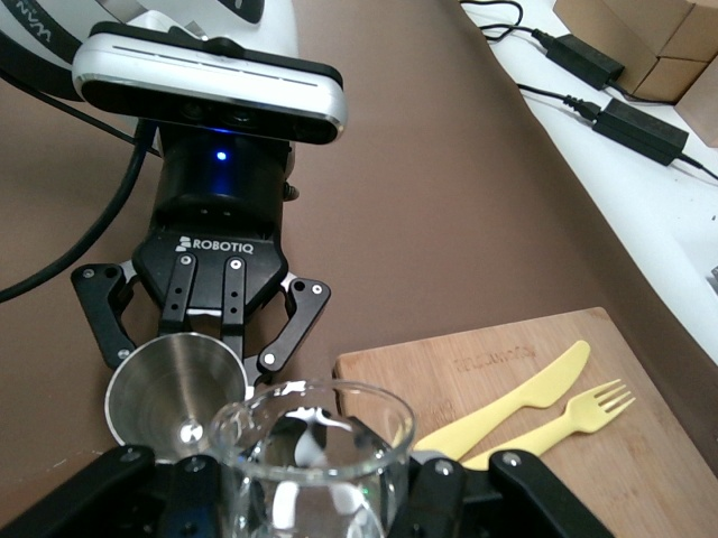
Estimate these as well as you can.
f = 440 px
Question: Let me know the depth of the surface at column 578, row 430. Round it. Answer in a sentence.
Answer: It's about 30 cm away.

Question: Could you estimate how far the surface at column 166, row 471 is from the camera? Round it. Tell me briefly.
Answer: Estimated at 11 cm.

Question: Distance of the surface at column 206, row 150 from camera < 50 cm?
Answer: Yes

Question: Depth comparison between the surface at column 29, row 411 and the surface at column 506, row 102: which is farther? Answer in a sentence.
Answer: The surface at column 506, row 102 lies farther out.

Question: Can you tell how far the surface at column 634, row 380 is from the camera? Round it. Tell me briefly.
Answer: Somewhere near 34 cm.

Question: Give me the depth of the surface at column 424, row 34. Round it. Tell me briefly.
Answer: Close to 65 cm.

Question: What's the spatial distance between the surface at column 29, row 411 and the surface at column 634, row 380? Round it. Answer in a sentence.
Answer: I'd say 43 cm.

